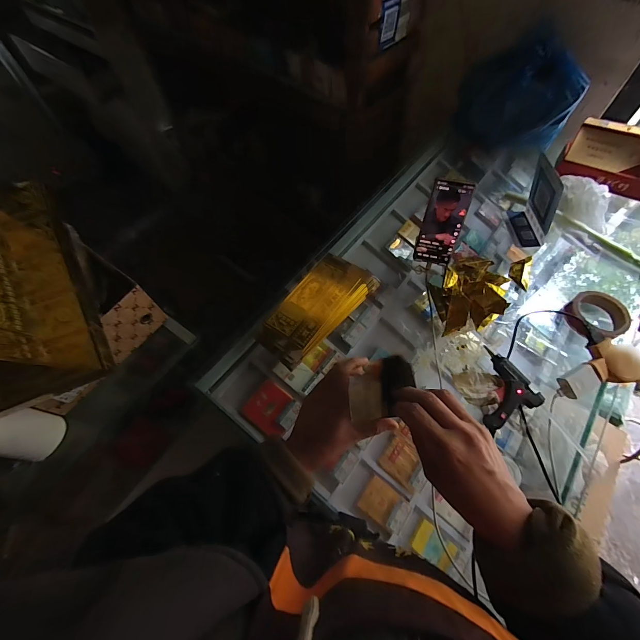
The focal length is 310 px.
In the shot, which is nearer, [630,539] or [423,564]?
[423,564]

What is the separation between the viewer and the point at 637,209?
86.6 cm

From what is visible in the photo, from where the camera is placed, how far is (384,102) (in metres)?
0.990

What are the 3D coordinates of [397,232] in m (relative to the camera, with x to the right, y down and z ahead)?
(0.195, -0.221, 0.775)

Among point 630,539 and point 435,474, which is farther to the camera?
point 630,539

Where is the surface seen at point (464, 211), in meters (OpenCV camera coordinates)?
(0.272, -0.204, 0.577)

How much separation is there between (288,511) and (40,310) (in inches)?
17.29

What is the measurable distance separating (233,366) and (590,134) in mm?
979

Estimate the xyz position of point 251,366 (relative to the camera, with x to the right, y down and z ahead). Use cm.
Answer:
(-13.6, 9.3, 60.9)

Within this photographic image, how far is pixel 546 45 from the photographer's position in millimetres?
707

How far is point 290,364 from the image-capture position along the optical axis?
54.6cm

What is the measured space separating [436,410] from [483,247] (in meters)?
0.668

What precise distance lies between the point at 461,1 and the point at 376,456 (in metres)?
1.149

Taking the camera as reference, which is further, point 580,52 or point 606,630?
point 580,52

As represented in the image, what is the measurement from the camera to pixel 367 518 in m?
0.565

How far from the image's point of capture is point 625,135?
0.713 metres

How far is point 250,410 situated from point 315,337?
18.7 cm

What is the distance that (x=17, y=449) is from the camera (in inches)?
17.86

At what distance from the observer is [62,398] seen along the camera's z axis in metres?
0.514

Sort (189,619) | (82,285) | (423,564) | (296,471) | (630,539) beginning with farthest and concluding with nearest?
(630,539), (82,285), (296,471), (423,564), (189,619)

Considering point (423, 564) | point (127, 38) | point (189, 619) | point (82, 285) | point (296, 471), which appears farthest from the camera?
point (127, 38)

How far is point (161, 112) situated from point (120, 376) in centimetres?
156.9

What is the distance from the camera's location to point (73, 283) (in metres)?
0.444
